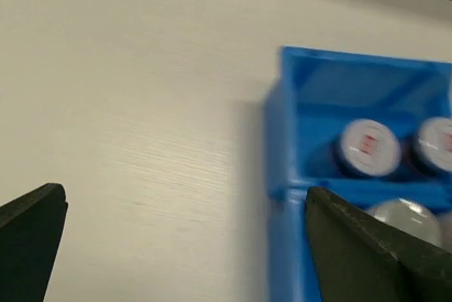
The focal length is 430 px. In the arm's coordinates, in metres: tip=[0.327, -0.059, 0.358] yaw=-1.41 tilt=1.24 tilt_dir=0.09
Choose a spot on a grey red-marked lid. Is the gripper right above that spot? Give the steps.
Grey red-marked lid: pixel (368, 144)
Going straight down, the gripper lands at: (137, 267)
Offset right in the picture ≈ 0.228 m
Offset up in the picture ≈ 0.118 m
Picture right, in the arm's axes = (cos(yaw), sin(yaw)) = (cos(-1.41), sin(-1.41)) = (0.160, -0.987)
Picture up, in the arm's axes = (-sin(yaw), cos(yaw)) = (0.987, 0.160)
Move = offset right · picture right + offset up · picture up = 0.228 · (0.160, -0.987) + 0.118 · (0.987, 0.160) = (0.153, -0.206) m
Goal = tip + move = (0.327, -0.059) + (0.153, -0.206) = (0.480, -0.265) m
Length of the move = √(0.153² + (-0.206)²) = 0.257 m
Lined up (within 0.02 m)? 0.257 ≥ 0.02, so no
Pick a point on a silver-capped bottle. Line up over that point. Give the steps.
Silver-capped bottle: pixel (403, 214)
Going straight down, the gripper lands at: (137, 267)
Offset right in the picture ≈ 0.218 m
Offset up in the picture ≈ 0.035 m
Picture right, in the arm's axes = (cos(yaw), sin(yaw)) = (cos(-1.41), sin(-1.41)) = (0.160, -0.987)
Picture up, in the arm's axes = (-sin(yaw), cos(yaw)) = (0.987, 0.160)
Move = offset right · picture right + offset up · picture up = 0.218 · (0.160, -0.987) + 0.035 · (0.987, 0.160) = (0.069, -0.210) m
Goal = tip + move = (0.327, -0.059) + (0.069, -0.210) = (0.396, -0.269) m
Length of the move = √(0.069² + (-0.210)²) = 0.221 m
Lined up to begin with (within 0.02 m)? 0.221 ≥ 0.02, so no
